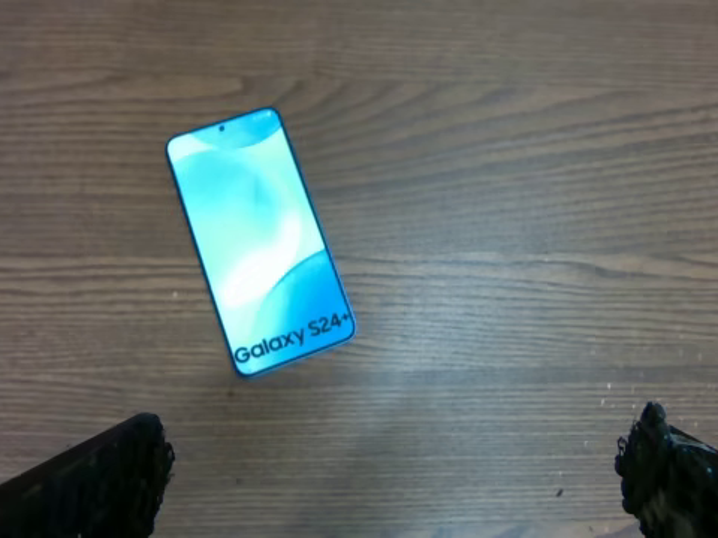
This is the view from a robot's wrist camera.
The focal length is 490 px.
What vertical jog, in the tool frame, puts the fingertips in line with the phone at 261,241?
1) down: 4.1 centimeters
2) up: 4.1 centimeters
1
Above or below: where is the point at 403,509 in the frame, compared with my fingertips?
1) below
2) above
1
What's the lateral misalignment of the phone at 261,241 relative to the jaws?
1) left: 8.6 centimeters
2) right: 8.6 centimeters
1
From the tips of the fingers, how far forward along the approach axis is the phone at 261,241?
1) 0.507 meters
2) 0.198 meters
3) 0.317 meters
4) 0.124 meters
2
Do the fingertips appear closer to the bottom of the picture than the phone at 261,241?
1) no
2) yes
2
